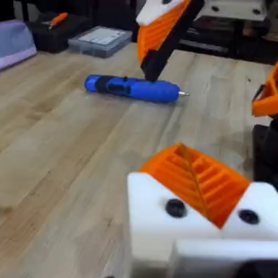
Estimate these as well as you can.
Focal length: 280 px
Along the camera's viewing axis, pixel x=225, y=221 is 115 mm out.
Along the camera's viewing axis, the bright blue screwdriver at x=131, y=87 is 600 mm out.
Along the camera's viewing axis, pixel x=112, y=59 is 819 mm out.
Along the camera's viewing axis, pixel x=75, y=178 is 404 mm out.
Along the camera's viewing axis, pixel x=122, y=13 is 2036 mm out.
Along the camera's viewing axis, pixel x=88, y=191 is 385 mm out.
